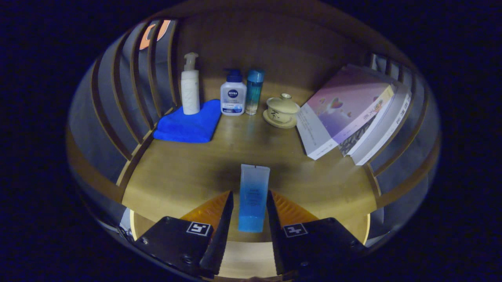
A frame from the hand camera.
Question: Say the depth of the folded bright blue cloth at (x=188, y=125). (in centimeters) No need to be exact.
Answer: 23 cm

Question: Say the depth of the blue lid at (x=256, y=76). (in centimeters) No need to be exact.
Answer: 24 cm

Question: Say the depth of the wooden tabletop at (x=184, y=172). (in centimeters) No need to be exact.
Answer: 18 cm

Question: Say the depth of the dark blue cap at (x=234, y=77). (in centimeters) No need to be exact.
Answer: 24 cm

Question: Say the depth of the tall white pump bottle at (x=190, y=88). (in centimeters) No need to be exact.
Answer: 24 cm

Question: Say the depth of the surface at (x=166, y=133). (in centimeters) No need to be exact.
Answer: 22 cm

